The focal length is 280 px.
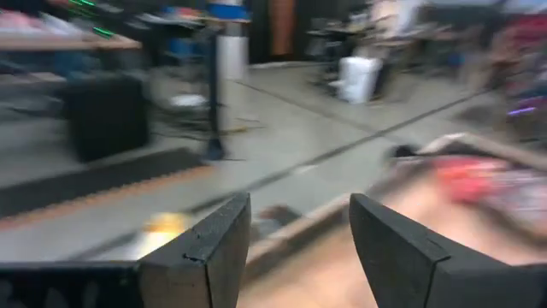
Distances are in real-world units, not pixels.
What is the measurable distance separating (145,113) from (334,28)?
8.954 ft

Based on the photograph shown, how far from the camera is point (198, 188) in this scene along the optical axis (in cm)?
183.4

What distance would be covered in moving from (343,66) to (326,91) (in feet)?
1.68

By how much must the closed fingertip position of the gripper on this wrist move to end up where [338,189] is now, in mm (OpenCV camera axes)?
(422, 210, 1820)

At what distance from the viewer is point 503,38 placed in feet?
11.74

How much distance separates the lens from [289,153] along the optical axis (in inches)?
93.49

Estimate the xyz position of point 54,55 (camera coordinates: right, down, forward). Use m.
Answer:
(-1.929, -0.881, 2.384)

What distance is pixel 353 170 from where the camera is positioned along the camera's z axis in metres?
2.18

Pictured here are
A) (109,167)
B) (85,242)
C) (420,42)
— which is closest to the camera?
(85,242)

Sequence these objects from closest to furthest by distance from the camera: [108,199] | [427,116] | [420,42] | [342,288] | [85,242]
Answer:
[342,288] < [85,242] < [108,199] < [427,116] < [420,42]

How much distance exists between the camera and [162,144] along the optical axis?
7.756 feet

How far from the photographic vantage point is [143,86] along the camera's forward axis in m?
2.13

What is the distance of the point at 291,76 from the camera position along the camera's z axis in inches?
194.43

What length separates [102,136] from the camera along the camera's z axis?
2.01 metres

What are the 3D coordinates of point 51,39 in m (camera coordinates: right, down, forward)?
(-1.850, -0.963, 2.262)

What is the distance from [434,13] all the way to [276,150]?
344.9 centimetres

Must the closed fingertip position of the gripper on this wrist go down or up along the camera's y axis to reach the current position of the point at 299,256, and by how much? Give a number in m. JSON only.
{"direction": "down", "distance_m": 0.102}

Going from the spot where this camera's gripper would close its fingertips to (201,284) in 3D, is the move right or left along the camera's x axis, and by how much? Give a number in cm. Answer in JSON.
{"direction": "left", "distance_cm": 2.5}

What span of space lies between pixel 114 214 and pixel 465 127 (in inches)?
143.47

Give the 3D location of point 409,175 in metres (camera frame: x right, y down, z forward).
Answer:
(0.255, 0.037, 0.526)

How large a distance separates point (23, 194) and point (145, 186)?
672 mm

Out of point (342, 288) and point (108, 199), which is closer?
point (342, 288)

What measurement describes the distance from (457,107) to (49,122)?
493.7cm

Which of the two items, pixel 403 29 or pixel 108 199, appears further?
pixel 403 29

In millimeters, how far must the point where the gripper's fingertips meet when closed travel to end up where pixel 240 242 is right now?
32

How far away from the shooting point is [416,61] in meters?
4.51
